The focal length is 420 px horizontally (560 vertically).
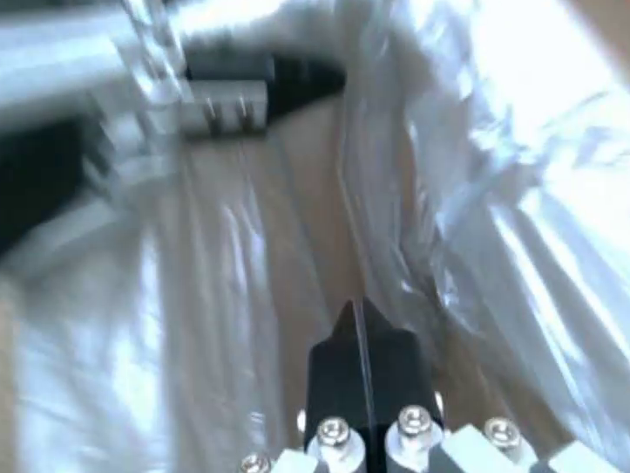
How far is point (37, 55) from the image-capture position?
0.098m

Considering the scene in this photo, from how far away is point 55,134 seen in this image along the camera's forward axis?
10.6 cm

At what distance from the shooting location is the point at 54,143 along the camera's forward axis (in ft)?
0.351

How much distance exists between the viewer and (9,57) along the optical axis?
9.5cm

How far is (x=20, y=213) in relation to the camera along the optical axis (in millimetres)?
106
